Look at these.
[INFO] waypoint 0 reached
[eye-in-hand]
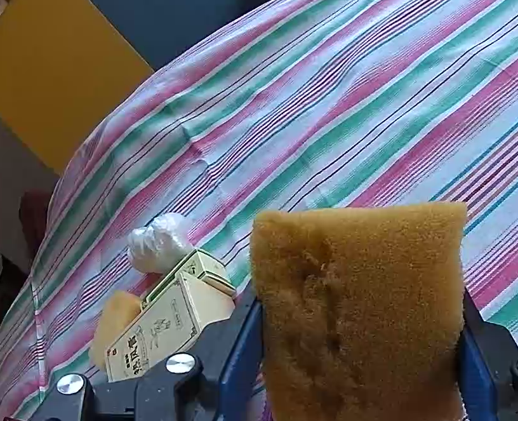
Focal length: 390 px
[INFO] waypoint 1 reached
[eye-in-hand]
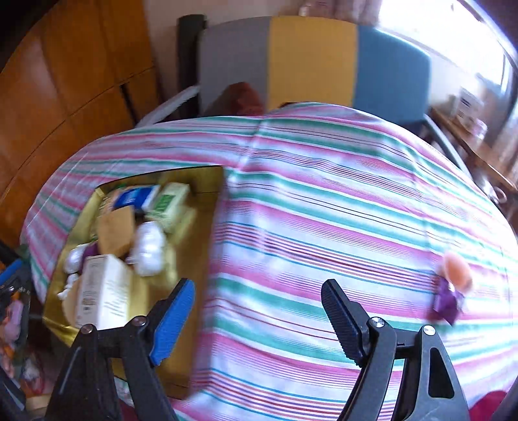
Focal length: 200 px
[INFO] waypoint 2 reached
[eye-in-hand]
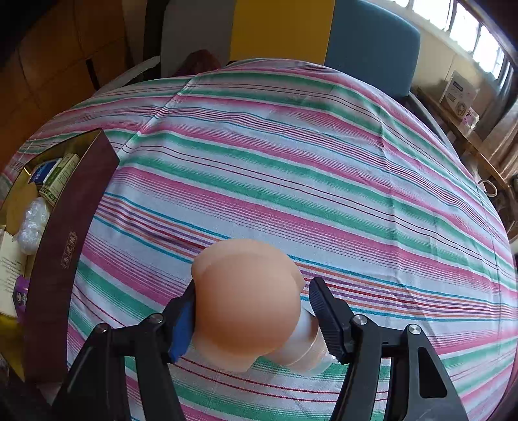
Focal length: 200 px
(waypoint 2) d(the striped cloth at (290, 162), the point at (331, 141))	7.7 cm
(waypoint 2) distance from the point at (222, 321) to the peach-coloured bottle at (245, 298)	1.7 cm
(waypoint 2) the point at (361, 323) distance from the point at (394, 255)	13.0 cm
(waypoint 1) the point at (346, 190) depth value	30.0 cm
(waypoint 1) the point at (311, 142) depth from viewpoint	37.0 cm
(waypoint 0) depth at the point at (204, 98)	40.7 cm
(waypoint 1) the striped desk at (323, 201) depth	28.8 cm
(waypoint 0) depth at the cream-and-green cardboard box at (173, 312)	23.1 cm
